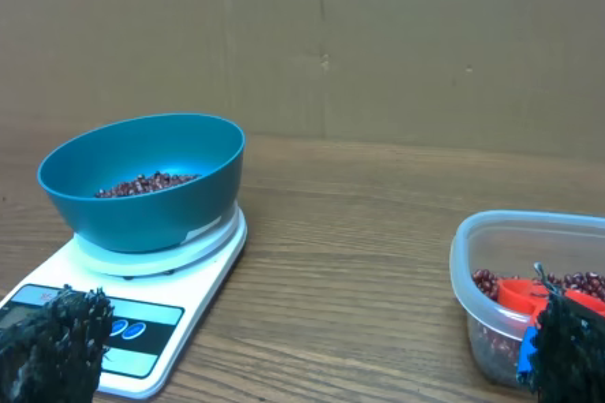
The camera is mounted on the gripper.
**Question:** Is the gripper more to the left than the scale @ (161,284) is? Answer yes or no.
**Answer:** No

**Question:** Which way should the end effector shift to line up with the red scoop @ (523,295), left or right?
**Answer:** Right, I think.

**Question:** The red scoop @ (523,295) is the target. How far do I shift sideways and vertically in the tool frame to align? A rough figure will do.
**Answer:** Go 12 cm to the right and 12 cm down.

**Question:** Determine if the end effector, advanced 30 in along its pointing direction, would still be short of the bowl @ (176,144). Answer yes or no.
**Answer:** No

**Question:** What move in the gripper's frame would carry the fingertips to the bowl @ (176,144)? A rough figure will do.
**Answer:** The fingertips will meet the bowl @ (176,144) after a gripper-frame move of 16 cm to the left, 11 cm down and 35 cm forward.

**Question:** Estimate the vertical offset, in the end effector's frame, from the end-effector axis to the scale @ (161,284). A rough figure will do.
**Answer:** The up/down offset of the scale @ (161,284) from the tool axis, in the gripper frame, is 16 cm down.

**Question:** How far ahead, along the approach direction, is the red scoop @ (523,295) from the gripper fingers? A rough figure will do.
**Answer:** 15 cm ahead.

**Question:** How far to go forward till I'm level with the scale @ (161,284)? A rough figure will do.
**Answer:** Roughly 20 cm ahead of the tips.

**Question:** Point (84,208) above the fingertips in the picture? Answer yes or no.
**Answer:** Yes.

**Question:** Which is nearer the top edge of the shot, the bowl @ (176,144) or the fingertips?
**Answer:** The bowl @ (176,144) is nearer the top of the shot than the fingertips.

